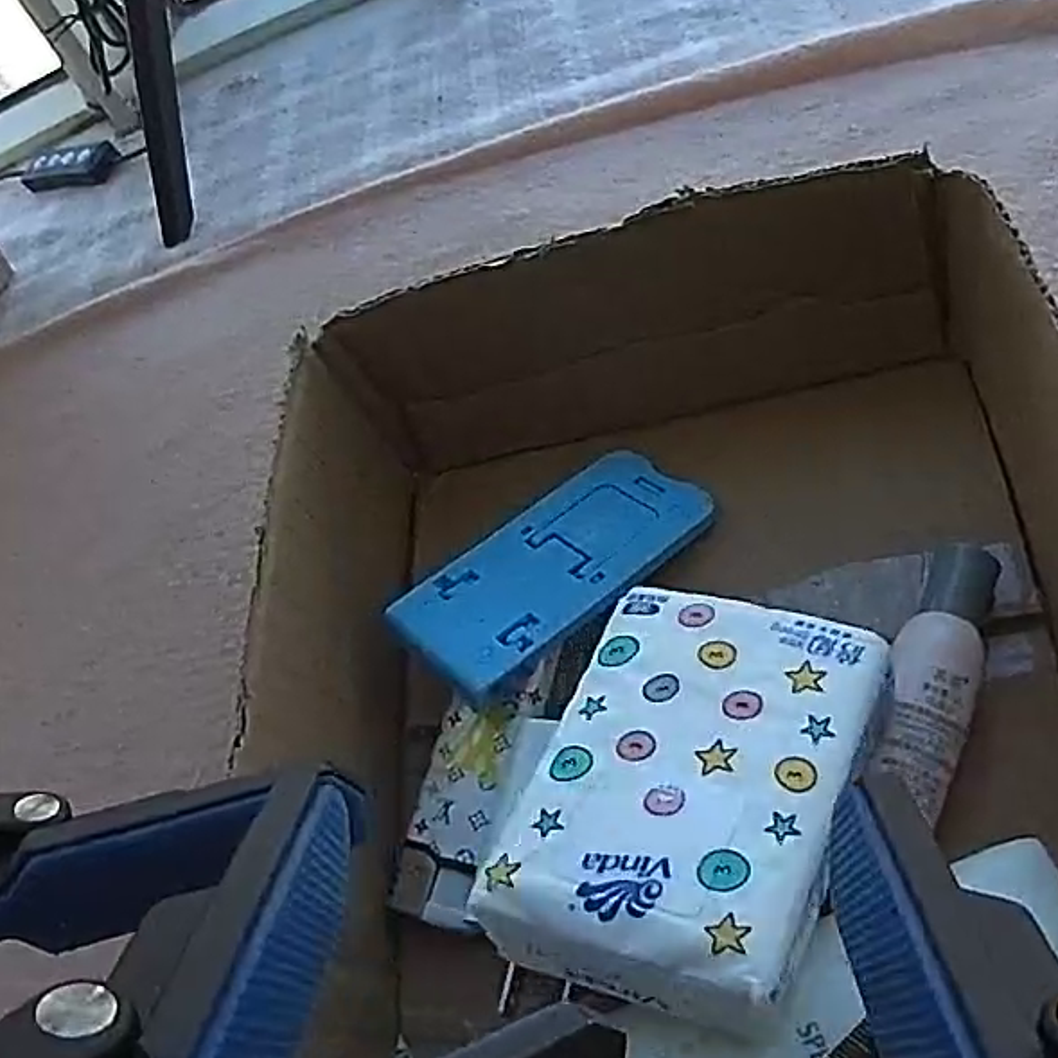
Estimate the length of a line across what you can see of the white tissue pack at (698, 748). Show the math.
Physical size ~ 7.4 cm
Edge pixels: (611, 988), (752, 600)
Size in pixels = sqrt((752 - 611)**2 + (988 - 600)**2) = 413 px
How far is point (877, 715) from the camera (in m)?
0.194
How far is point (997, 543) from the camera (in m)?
0.242
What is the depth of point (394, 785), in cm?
25.5
